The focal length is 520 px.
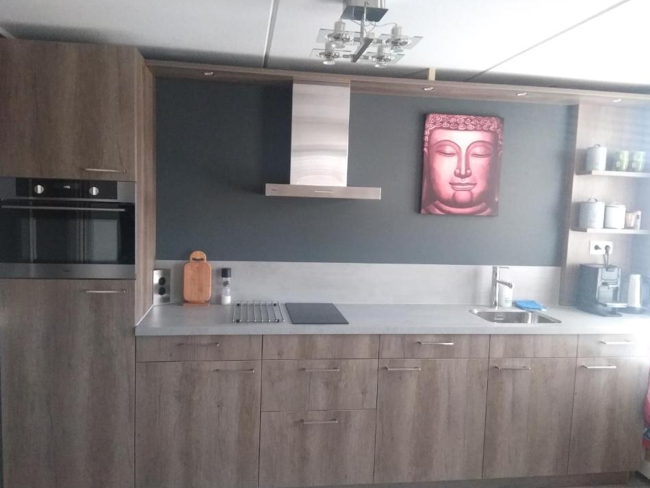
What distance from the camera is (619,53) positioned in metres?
2.53

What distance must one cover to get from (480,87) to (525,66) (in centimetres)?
26

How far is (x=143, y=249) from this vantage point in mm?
2770

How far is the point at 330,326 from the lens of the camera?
2.68 metres

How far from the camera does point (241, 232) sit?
3.20 meters

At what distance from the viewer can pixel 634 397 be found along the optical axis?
298 cm

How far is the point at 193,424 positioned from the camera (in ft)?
8.65

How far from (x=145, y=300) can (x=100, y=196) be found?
63 cm

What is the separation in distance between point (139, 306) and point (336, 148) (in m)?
1.37

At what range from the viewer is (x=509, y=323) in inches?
121

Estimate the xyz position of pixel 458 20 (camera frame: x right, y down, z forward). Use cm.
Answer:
(55, -92, 215)

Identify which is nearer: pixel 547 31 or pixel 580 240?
pixel 547 31

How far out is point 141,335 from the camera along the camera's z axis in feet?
8.41

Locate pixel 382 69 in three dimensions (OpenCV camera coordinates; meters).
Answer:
(0.34, -1.02, 3.05)

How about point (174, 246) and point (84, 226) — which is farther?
point (174, 246)

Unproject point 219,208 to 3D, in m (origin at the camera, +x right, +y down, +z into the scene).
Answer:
(-0.64, -0.22, 3.17)

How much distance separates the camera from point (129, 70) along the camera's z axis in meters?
2.49

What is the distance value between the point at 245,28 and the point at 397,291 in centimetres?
180

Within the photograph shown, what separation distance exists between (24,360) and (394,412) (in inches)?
73.5

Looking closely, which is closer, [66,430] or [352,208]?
[66,430]

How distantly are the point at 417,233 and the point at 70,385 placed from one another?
2.15 meters
